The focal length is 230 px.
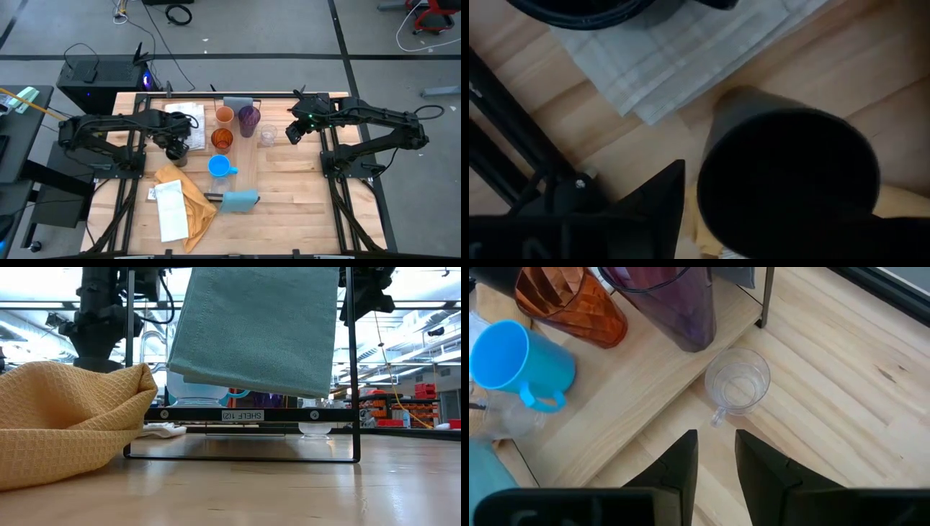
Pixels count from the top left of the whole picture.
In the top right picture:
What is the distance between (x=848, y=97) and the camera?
205 millimetres

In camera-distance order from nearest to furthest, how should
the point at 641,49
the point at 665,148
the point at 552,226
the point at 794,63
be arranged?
1. the point at 552,226
2. the point at 641,49
3. the point at 794,63
4. the point at 665,148

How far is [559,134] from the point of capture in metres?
0.221

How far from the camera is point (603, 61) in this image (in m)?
0.177

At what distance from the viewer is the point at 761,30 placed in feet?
0.562

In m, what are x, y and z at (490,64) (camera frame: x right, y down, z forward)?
(-0.188, -0.060, 0.207)

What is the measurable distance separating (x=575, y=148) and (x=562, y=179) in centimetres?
3.1

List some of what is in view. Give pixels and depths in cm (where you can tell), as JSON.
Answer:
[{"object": "black cup", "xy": [785, 179]}, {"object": "desk", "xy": [872, 64], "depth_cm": 19.6}]

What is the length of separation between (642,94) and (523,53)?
11.9cm

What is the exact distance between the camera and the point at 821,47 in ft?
0.633

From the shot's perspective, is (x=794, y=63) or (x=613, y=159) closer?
(x=794, y=63)

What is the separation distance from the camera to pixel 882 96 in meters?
0.204

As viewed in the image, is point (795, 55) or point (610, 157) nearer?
point (795, 55)

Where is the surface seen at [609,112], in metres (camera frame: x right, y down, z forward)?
(-0.085, -0.018, 0.216)

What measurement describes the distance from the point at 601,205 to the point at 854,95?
25.4 cm

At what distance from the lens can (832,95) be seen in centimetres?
20.5

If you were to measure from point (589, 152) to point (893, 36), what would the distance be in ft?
0.937

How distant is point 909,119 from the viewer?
20.9cm
